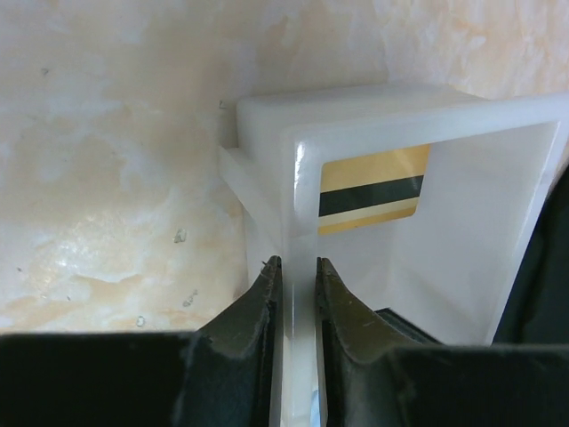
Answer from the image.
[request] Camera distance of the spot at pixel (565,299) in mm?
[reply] 441 mm
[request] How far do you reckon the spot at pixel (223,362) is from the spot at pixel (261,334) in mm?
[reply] 33 mm
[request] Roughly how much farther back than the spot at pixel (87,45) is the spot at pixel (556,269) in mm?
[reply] 304 mm
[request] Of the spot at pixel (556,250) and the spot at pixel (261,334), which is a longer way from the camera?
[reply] the spot at pixel (556,250)
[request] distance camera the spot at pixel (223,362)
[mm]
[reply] 43 mm
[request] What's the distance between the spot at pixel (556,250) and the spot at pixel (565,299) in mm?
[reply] 65 mm
